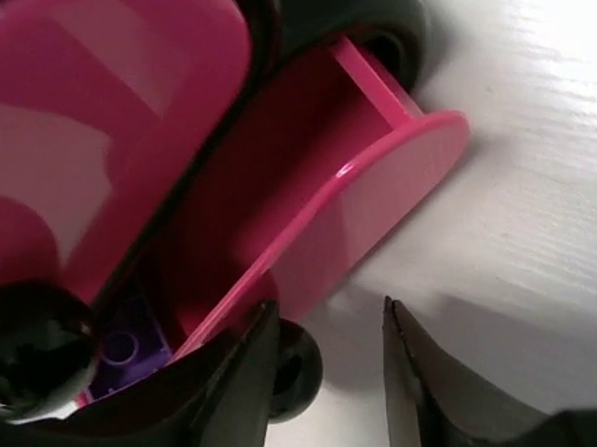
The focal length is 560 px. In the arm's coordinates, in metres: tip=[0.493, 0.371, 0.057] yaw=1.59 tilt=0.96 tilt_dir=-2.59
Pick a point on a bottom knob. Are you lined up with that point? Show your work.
Bottom knob: pixel (297, 371)
Going straight down, the gripper lands at: (394, 296)
Gap right in the image ≈ -0.008 m
Gap up in the image ≈ -0.017 m
Image right, in the arm's axes = (cos(yaw), sin(yaw)) = (cos(1.59), sin(1.59)) = (-0.019, 1.000)
Image up, in the arm's axes = (-sin(yaw), cos(yaw)) = (-1.000, -0.019)
Move = gap right × image right + gap up × image up = -0.008 × (-0.019, 1.000) + (-0.017) × (-1.000, -0.019) = (0.017, -0.008) m
New position = tip + move = (0.493, 0.371) + (0.017, -0.008) = (0.510, 0.363) m
Length of the move = √(0.017² + (-0.008)²) = 0.019 m
Lined up (within 0.02 m)? 0.019 < 0.02, so yes
